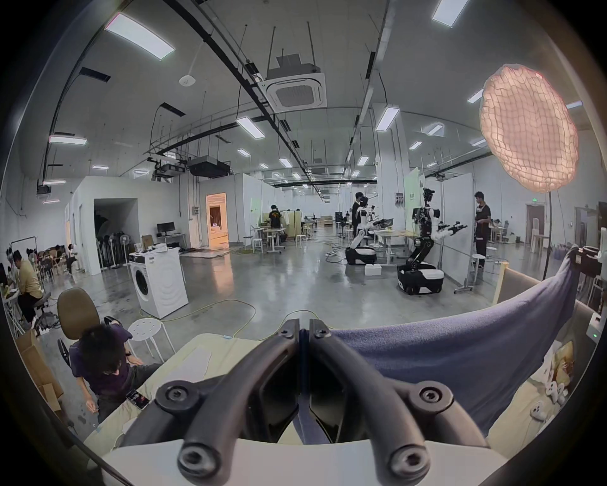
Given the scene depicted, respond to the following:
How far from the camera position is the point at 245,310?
2.17 metres

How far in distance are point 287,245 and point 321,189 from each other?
259.0 cm

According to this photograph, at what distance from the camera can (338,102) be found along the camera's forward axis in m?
4.44

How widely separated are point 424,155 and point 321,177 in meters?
4.56

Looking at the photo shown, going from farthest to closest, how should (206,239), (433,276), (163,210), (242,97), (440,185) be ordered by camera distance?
(206,239)
(163,210)
(242,97)
(440,185)
(433,276)

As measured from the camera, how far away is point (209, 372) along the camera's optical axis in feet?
2.04

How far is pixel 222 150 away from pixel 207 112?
202.7 centimetres

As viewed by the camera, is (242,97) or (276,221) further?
(276,221)

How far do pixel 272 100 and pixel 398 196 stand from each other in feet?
14.84

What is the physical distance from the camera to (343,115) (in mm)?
5120

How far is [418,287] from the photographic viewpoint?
216.1 cm

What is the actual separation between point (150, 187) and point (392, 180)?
27.801 feet

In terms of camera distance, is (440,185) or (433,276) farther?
(440,185)

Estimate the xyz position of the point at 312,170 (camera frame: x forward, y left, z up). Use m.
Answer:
(7.230, -0.352, 3.096)

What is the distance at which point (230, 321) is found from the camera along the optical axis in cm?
189.7

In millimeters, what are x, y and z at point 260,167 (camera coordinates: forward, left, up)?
(7258, 1890, 3305)

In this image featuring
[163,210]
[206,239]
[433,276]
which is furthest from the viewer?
[206,239]

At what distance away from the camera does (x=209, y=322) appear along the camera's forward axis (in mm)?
1827

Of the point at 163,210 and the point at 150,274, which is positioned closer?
the point at 150,274

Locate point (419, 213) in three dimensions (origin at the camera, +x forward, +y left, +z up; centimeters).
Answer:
(221.1, -165.6, 43.1)

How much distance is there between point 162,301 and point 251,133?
4.23 m

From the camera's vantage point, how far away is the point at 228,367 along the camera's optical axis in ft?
2.24

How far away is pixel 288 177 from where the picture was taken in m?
7.32
